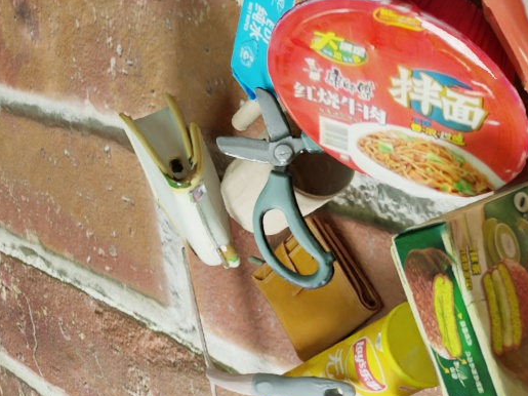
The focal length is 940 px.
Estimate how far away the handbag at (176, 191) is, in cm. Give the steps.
Opposite edges: (166, 97), (240, 264)
Actual size: about 17.5 cm
Size in pixels = sqrt((240 - 166)^2 + (264 - 97)^2) = 183 px
Distance = focal length * actual size / size in pixels = 940 * 17.5 / 183 = 89.9 cm
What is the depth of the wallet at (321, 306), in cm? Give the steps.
Opposite edges: (284, 240), (344, 337)
Actual size: about 10.8 cm
Size in pixels = sqrt((344 - 284)^2 + (337 - 240)^2) = 114 px
Distance = focal length * actual size / size in pixels = 940 * 10.8 / 114 = 89.1 cm
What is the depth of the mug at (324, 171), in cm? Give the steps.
Opposite edges: (232, 115), (342, 194)
Actual size: about 11.9 cm
Size in pixels = sqrt((342 - 232)^2 + (194 - 115)^2) = 135 px
Distance = focal length * actual size / size in pixels = 940 * 11.9 / 135 = 82.9 cm
